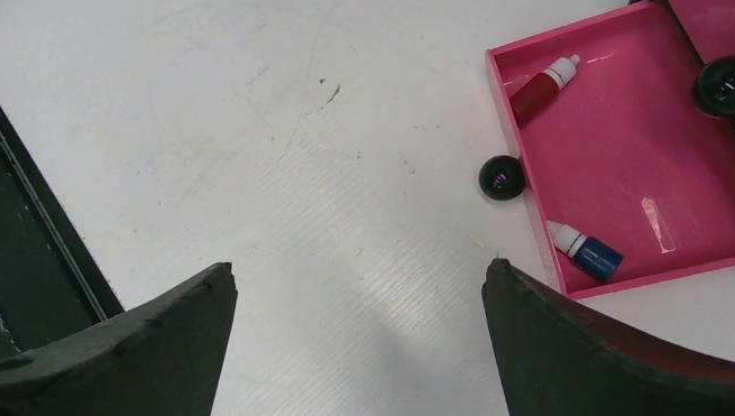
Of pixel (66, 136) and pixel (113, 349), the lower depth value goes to pixel (113, 349).
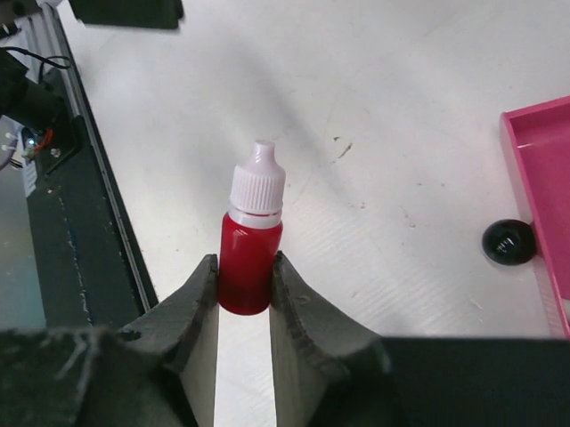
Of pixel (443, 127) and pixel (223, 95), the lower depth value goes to pixel (443, 127).
